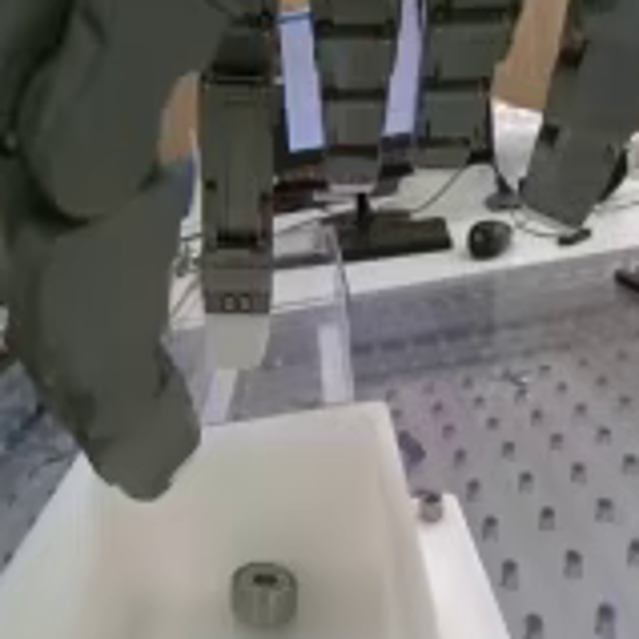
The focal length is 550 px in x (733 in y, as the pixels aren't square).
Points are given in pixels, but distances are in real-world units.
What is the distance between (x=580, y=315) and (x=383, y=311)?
0.16m

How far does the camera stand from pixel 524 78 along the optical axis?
2.45 meters

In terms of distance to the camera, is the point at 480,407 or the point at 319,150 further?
the point at 319,150

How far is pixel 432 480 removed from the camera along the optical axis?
261mm

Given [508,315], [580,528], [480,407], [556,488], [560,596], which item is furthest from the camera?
[508,315]

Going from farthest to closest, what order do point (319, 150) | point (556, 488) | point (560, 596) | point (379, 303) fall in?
point (319, 150)
point (379, 303)
point (556, 488)
point (560, 596)

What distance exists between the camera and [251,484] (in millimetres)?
194

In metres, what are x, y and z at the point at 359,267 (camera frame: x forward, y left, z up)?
(0.911, -0.066, 0.064)

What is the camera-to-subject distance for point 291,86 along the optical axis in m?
1.11

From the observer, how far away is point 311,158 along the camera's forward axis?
1.12 m

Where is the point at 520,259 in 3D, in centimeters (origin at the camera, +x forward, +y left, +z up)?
(81.9, -29.7, 6.7)

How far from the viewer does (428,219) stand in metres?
1.06

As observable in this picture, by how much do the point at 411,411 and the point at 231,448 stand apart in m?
0.15

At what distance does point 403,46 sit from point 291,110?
23.5cm

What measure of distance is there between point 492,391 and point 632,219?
0.75m

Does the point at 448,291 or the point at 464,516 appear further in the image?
the point at 448,291

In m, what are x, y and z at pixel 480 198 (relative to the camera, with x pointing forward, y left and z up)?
(1.259, -0.364, 0.204)

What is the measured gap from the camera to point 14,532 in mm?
270

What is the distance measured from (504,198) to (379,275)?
44.7 cm

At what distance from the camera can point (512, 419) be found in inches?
11.72

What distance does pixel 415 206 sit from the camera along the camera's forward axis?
124.1cm

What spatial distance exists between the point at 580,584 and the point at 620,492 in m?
0.06

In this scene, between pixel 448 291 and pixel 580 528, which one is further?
pixel 448 291
